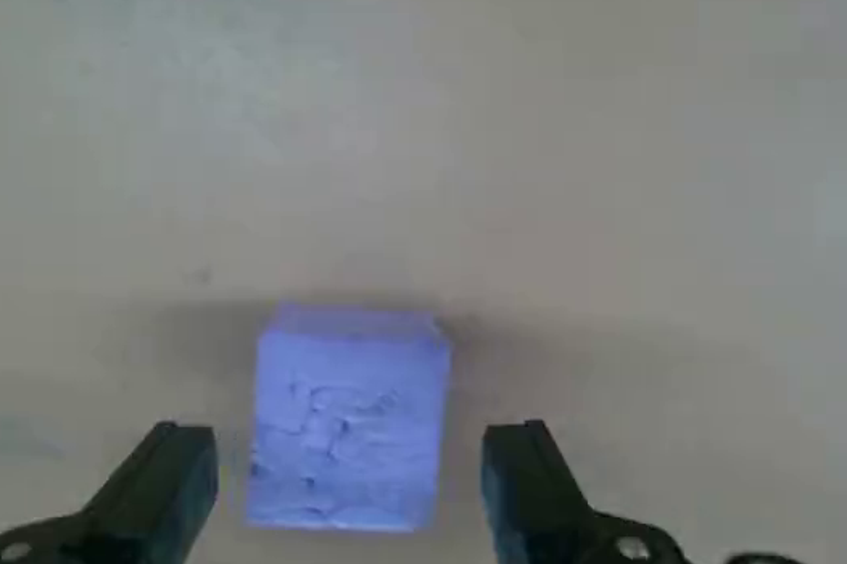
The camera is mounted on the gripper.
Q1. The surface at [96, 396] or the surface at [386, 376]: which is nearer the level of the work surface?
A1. the surface at [96, 396]

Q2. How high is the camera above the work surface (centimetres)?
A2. approximately 24.3 centimetres

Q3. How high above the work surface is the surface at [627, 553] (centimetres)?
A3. approximately 15.6 centimetres

